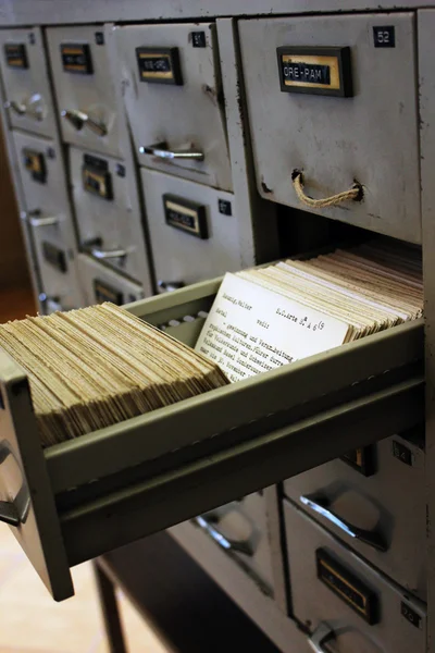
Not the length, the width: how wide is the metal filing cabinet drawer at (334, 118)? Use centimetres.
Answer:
18 centimetres.
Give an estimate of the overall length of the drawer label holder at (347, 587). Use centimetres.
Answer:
8 centimetres.
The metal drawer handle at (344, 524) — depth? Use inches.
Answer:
42 inches.
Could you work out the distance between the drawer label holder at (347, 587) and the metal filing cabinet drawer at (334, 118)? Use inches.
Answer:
17 inches.
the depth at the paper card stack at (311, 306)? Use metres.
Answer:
0.98 metres.
